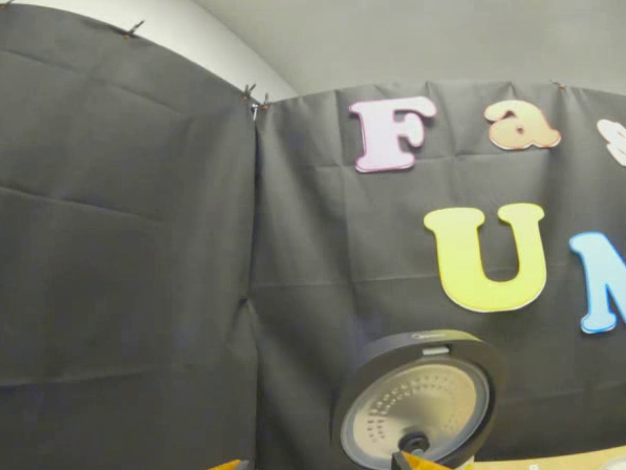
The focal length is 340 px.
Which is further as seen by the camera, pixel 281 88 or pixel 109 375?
pixel 281 88

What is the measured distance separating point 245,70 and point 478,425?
2.759 meters

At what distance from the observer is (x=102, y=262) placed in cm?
62.1

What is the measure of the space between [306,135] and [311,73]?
6.866 feet

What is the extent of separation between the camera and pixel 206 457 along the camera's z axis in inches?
25.06

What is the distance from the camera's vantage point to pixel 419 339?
0.345 meters

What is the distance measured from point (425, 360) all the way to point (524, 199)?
73.2 cm

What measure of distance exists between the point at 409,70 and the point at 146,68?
7.640 ft

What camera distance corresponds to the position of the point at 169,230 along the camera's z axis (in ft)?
2.694

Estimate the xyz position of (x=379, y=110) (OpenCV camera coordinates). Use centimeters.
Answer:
(23.8, -53.9, 116.7)

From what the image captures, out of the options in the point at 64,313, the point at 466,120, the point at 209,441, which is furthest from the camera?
the point at 466,120

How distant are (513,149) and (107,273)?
3.844 ft

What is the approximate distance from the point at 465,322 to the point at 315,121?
0.961m

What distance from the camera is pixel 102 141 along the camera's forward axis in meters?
0.686

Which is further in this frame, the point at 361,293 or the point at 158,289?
the point at 361,293

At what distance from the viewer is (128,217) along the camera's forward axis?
717 mm

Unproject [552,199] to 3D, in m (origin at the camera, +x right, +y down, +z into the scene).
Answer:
(0.680, -0.149, 0.787)

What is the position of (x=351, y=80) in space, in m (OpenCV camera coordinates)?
(0.340, -1.662, 2.820)

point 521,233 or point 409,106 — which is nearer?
point 521,233

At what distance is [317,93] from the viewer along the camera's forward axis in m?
1.300

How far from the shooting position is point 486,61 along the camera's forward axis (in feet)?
6.738

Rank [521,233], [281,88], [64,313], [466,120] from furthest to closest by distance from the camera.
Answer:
[281,88]
[466,120]
[521,233]
[64,313]

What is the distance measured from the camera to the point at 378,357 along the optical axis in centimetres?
34.0
